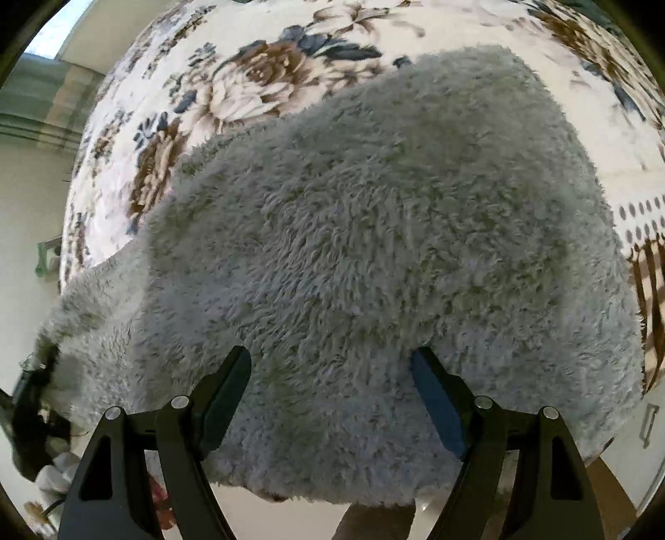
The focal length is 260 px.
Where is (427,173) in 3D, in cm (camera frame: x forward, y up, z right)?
(10.8, 5.2, 4.7)

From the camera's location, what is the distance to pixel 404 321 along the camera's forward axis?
109 millimetres

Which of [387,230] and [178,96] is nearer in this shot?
[387,230]

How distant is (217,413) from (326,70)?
0.265 metres

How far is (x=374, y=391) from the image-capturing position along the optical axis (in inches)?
4.26

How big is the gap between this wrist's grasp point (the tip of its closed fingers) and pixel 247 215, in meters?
0.088

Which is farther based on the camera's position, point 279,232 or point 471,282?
point 279,232

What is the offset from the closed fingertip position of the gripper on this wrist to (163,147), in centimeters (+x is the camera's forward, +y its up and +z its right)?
(12.2, 21.8, -22.5)

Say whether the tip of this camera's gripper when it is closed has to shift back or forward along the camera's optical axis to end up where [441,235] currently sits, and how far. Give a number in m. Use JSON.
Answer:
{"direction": "back", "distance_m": 0.023}

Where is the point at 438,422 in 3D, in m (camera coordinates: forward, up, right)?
(0.075, -0.050, 0.038)

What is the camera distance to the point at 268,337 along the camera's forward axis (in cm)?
12.3

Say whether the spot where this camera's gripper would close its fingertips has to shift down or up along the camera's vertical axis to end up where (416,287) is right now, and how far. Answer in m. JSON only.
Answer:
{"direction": "up", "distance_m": 0.034}

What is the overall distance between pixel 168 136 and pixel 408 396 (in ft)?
1.268

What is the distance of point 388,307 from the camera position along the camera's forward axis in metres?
0.111

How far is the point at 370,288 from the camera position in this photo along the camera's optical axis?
0.371 ft

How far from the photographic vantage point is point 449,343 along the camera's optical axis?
102 millimetres

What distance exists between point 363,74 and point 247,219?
16.5 cm

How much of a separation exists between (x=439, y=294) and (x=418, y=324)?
0.053 ft

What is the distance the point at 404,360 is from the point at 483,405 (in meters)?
0.045

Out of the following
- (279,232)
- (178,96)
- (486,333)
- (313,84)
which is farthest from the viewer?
(178,96)

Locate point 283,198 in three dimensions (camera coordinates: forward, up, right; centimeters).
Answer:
(12.9, 4.5, -2.5)

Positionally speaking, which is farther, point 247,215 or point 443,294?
point 247,215

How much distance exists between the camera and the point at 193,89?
248 millimetres

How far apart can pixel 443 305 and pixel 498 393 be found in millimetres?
52

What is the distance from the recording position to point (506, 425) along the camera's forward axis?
0.055 meters

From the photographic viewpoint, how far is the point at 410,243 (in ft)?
0.358

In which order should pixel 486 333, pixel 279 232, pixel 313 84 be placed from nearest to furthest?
pixel 486 333, pixel 279 232, pixel 313 84
